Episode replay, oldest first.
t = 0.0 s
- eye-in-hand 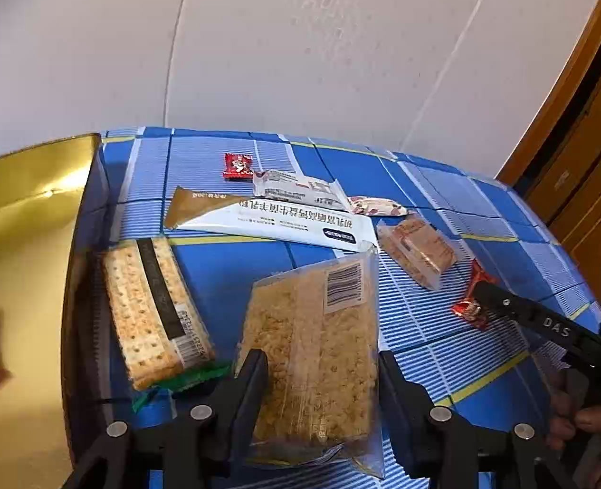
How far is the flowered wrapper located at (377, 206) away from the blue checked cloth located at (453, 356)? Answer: 15.3 cm
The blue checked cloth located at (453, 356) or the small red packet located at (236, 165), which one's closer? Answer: the blue checked cloth
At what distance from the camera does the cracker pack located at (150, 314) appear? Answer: 13.0 cm
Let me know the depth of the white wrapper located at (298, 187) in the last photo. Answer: 25.1 cm
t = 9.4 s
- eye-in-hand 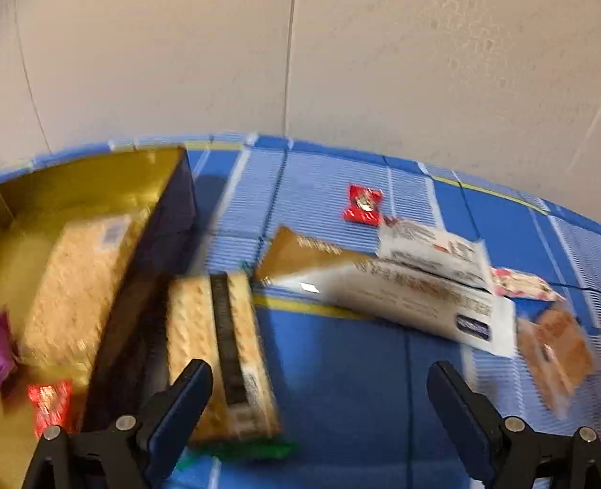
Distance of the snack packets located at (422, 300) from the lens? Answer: 16.3 cm
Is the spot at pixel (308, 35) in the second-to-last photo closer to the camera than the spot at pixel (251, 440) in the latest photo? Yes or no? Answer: no
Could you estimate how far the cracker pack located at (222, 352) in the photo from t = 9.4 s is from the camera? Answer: 12.9 cm
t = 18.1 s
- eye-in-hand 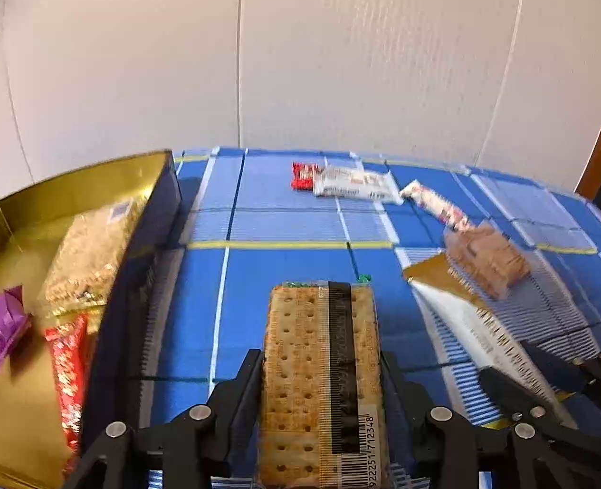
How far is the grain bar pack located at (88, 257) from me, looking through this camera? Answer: 17.0 cm
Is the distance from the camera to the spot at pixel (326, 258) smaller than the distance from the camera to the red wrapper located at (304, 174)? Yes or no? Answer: yes
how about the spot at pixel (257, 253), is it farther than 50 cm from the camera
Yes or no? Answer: no
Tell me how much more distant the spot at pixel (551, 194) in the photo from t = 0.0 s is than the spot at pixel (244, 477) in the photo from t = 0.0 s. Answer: 100.1 cm
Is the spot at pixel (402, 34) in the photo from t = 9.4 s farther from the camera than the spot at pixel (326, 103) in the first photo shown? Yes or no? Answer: no
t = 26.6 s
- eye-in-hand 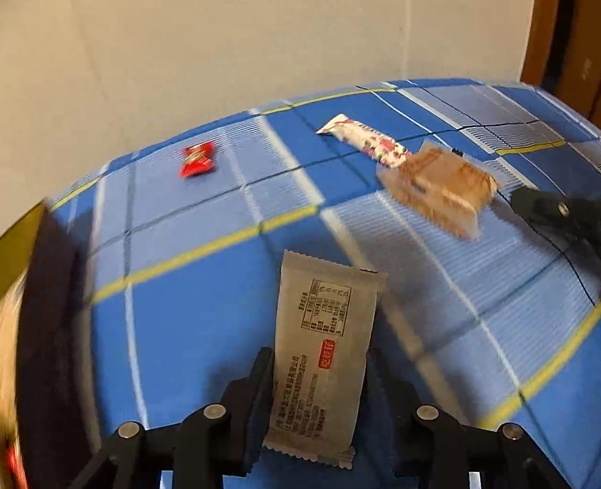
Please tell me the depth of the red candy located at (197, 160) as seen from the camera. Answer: 26.5 cm
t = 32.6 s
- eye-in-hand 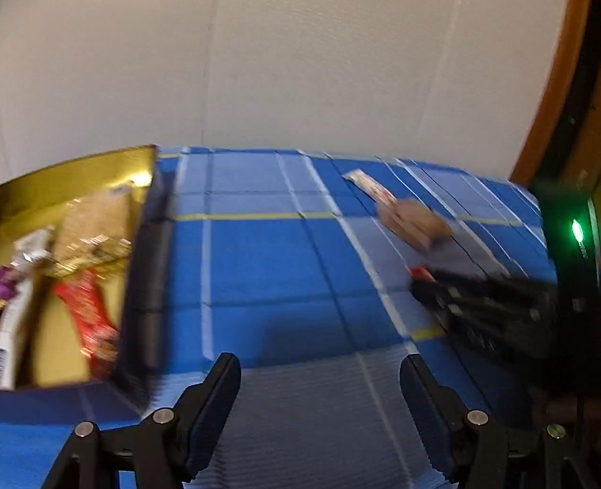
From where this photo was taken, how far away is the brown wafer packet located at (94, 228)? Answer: 20.0 cm
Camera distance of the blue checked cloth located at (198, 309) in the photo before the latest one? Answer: 17.4 cm
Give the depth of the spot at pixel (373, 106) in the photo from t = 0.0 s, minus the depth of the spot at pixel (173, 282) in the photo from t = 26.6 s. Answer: 22.1 cm
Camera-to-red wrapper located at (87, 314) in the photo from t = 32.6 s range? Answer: 14.5 cm
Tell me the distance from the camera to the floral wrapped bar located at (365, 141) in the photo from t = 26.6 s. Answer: 24.7 cm
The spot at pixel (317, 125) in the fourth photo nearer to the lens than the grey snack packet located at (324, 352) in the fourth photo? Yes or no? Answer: no
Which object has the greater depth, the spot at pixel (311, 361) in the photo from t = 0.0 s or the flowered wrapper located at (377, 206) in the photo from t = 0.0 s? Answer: the flowered wrapper located at (377, 206) in the photo from t = 0.0 s
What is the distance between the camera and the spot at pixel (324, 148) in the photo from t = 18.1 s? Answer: 41.1 cm
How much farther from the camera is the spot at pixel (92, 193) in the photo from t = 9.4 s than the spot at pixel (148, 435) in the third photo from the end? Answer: 15.2 cm
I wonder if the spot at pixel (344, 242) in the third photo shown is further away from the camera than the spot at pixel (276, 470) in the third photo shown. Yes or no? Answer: yes
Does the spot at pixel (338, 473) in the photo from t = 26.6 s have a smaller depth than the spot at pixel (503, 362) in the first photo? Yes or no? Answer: yes
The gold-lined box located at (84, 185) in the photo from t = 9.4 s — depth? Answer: 21.1 cm
